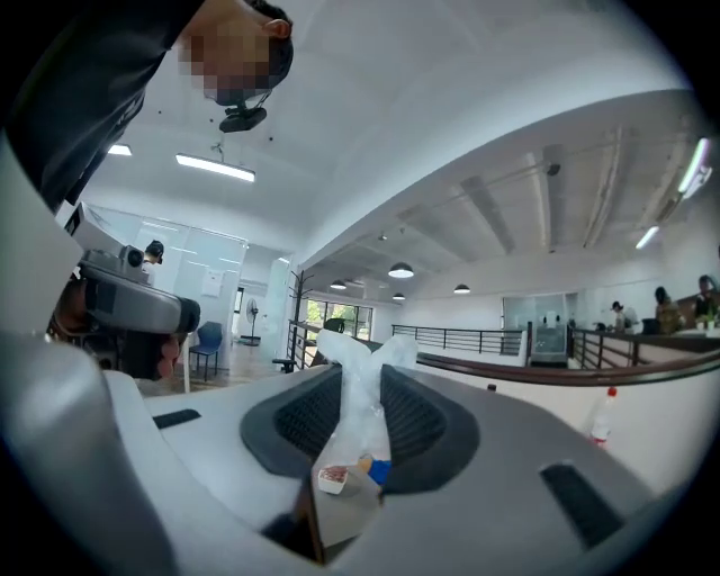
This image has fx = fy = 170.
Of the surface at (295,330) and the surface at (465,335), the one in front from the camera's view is the surface at (295,330).
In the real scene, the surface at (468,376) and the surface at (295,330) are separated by 2.12 m, point to point.
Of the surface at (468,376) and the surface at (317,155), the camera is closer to the surface at (468,376).
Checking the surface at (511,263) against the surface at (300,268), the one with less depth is the surface at (300,268).
